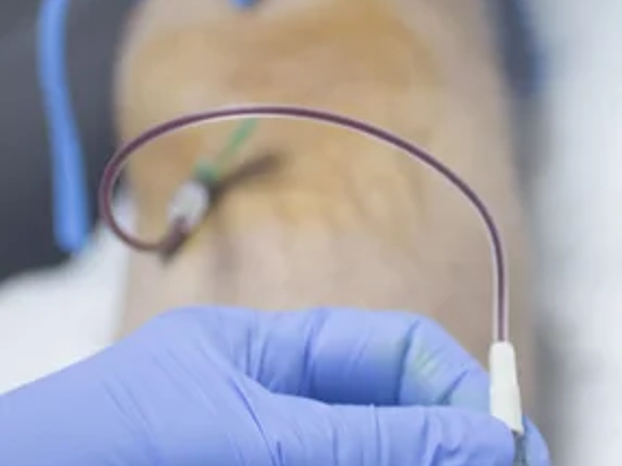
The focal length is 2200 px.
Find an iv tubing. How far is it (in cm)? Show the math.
Pixel: (322, 120)
Edges: (122, 146), (496, 225)
Size in the image = √((496 - 122)² + (225 - 146)²) = 382 px
Real size ≈ 8.5 cm
Distance = focal length × real size / size in the image = 2200 × 8.5 / 382 = 49.0 cm
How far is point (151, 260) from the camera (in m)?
0.518
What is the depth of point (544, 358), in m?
0.497
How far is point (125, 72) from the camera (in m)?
0.554
